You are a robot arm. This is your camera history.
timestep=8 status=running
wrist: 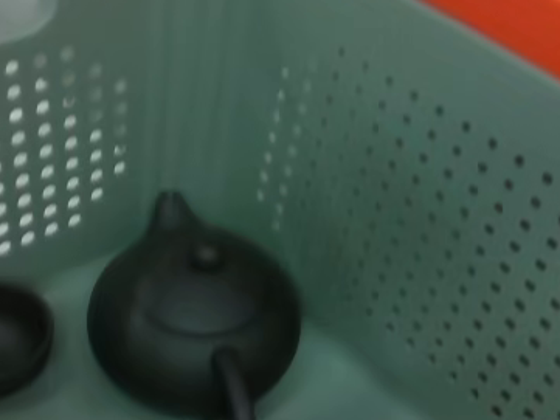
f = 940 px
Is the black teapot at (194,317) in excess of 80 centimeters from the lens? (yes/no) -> No
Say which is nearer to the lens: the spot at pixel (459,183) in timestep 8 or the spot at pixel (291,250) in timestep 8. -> spot at pixel (459,183) in timestep 8
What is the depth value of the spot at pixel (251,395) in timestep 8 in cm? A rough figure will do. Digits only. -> 35
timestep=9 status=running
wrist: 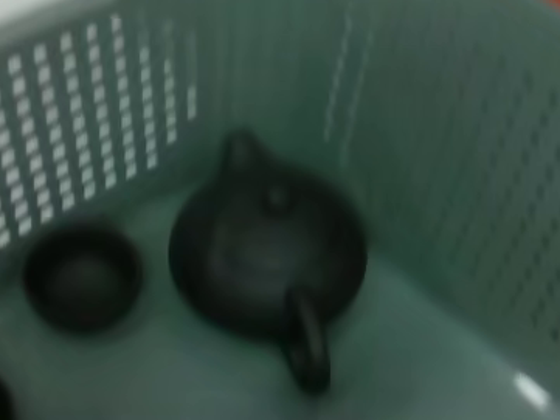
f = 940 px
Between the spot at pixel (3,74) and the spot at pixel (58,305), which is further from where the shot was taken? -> spot at pixel (58,305)
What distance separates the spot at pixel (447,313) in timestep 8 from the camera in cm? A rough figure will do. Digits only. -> 34
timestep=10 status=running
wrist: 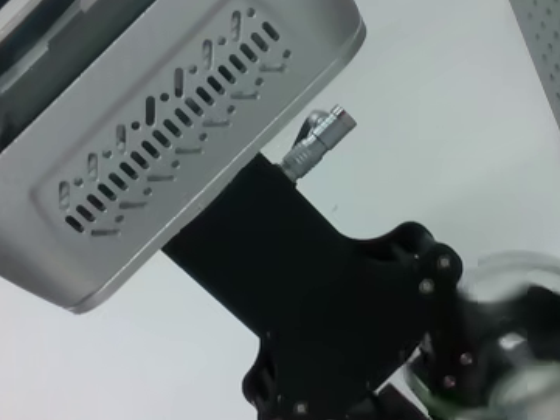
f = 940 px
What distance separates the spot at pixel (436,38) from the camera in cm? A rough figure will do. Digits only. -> 59
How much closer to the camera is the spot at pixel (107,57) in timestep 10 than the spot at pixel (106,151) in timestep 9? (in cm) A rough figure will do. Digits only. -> 19
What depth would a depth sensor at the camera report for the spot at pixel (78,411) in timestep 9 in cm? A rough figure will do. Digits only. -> 37
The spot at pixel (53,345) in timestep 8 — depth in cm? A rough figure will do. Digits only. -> 38
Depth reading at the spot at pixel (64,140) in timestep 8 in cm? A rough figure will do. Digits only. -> 35
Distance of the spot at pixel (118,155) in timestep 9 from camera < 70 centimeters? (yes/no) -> Yes
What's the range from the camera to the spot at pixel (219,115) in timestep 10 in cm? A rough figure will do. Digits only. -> 20
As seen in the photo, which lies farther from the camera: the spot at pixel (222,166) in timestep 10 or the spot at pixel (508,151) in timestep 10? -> spot at pixel (508,151) in timestep 10
